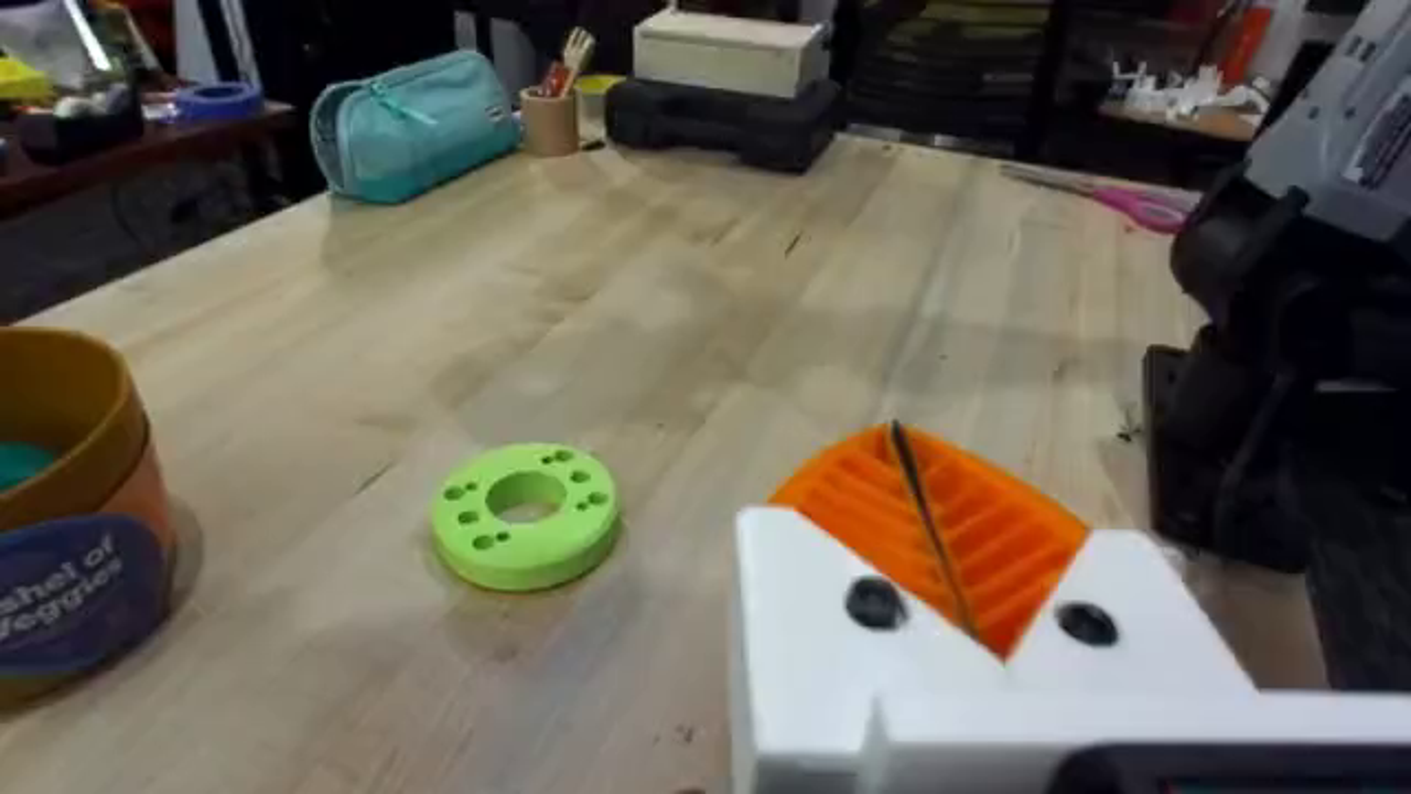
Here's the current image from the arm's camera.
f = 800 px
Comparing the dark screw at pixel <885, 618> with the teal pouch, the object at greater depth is the teal pouch.
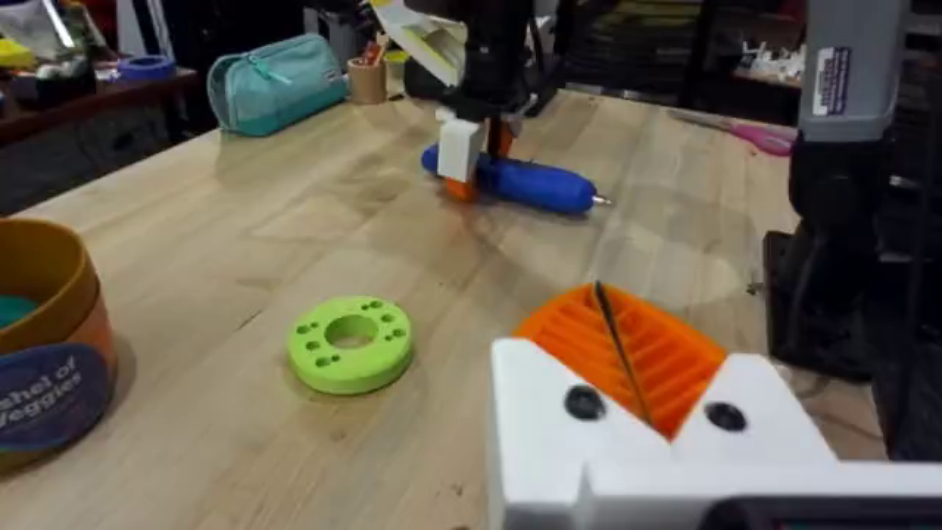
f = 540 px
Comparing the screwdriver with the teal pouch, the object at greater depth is the teal pouch.
